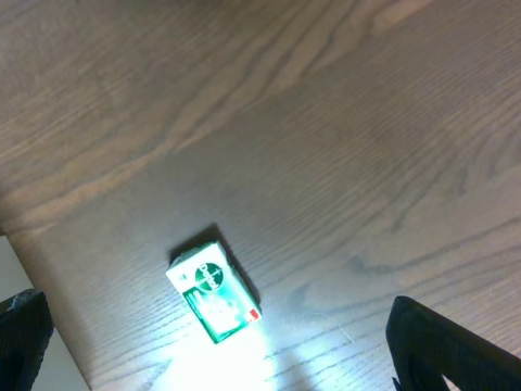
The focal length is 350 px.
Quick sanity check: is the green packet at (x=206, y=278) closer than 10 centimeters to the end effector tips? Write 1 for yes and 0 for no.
0

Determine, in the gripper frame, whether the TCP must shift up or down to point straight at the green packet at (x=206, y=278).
down

